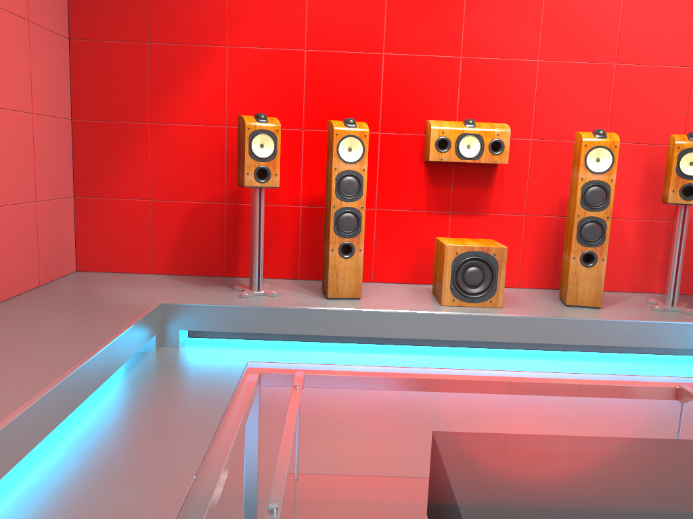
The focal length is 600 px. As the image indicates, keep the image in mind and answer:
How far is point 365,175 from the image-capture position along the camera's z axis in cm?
344

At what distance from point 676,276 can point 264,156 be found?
2548 millimetres

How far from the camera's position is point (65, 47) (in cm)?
377

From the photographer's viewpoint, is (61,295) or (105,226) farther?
(105,226)

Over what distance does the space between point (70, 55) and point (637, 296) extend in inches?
158

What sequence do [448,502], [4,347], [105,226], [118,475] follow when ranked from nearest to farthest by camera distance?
1. [448,502]
2. [118,475]
3. [4,347]
4. [105,226]

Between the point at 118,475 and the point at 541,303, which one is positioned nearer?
the point at 118,475

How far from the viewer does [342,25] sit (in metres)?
3.81

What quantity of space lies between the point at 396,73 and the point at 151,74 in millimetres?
1567

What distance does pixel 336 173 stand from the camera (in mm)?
3402

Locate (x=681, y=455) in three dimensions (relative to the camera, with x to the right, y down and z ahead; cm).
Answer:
(43, 26, 78)

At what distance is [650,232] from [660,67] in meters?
1.07

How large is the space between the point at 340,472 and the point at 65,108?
376 centimetres

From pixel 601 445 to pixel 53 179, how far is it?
3.66 meters

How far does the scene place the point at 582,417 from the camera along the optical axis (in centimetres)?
89

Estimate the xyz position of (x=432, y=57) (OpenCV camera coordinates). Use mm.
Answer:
(549, -1296, 3849)

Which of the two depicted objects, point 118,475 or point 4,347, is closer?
point 118,475

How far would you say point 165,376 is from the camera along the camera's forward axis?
2.88m

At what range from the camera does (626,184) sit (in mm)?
3993

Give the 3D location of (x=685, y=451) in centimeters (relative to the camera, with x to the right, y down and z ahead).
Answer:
(45, 25, 79)

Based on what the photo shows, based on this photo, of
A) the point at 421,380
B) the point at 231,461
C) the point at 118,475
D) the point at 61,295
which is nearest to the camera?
the point at 231,461

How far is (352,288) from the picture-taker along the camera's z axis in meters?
3.53

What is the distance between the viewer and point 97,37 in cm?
381
